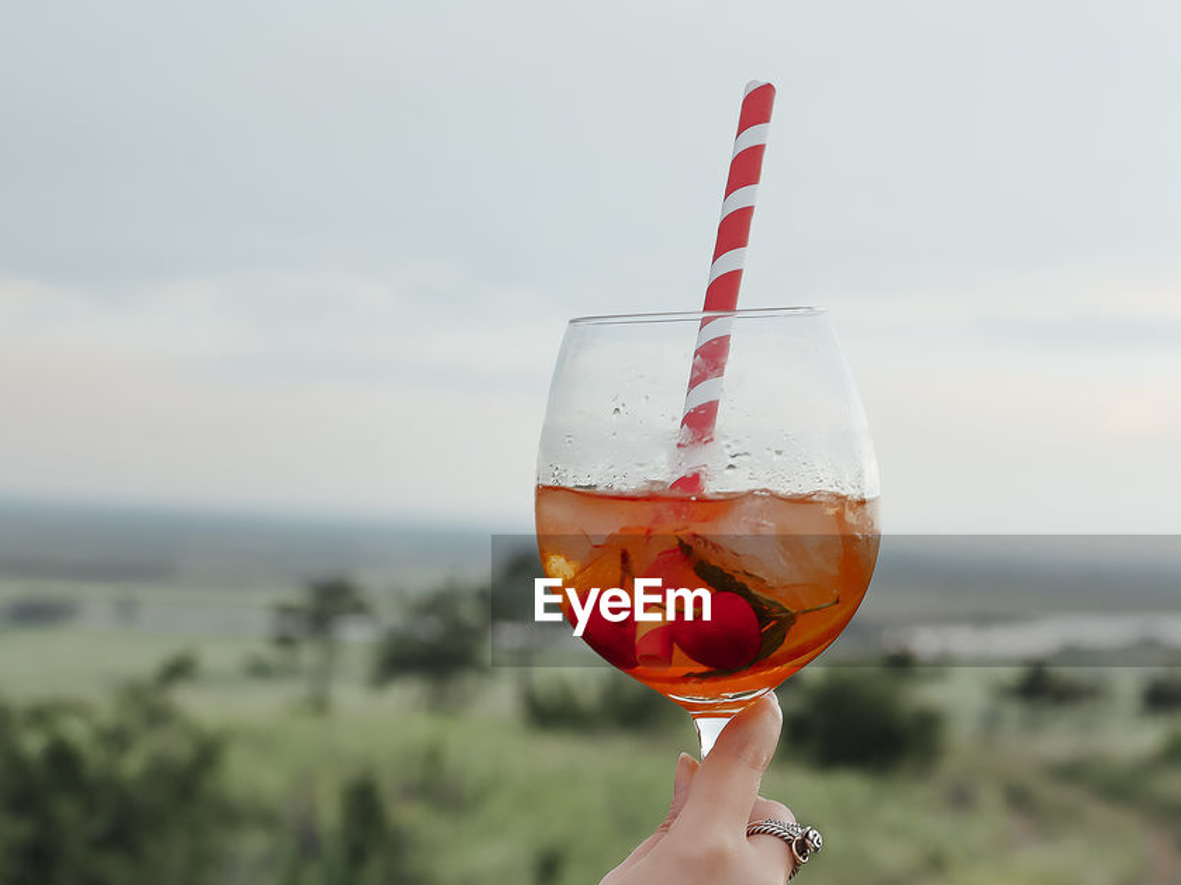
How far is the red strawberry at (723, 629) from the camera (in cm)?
73.0
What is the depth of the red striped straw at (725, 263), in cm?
72.9
